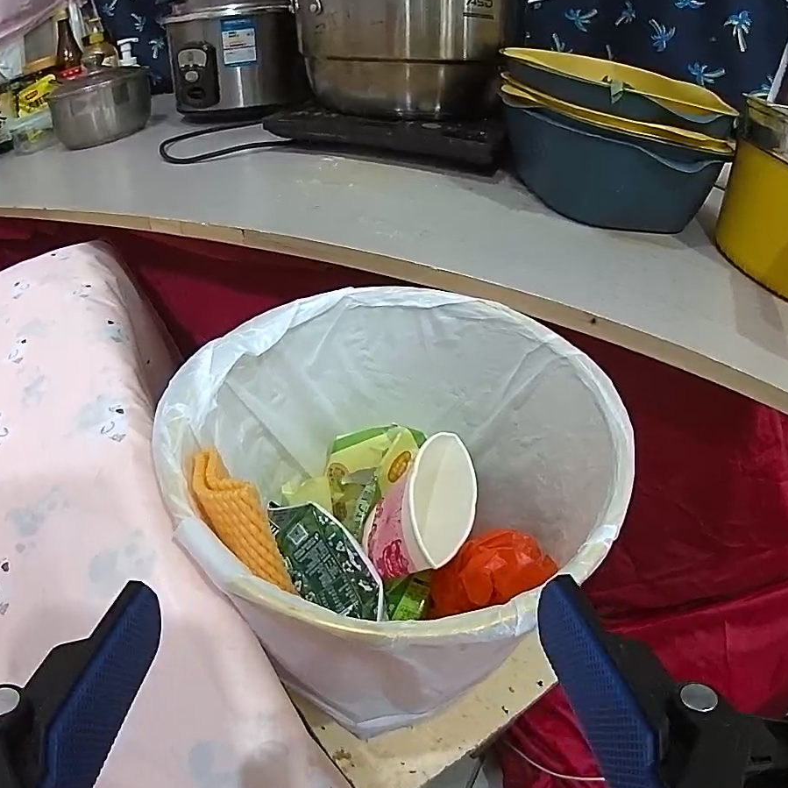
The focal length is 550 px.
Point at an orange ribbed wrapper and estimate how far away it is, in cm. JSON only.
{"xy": [234, 514], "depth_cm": 25.1}
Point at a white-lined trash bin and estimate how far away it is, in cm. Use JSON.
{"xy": [436, 356], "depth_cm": 38.5}
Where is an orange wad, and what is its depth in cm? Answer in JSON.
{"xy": [488, 566], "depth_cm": 27.6}
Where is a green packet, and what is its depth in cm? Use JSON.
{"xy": [326, 557], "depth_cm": 35.7}
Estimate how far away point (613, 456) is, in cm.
25.9
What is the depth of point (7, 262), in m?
0.732
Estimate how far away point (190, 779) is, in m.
0.168
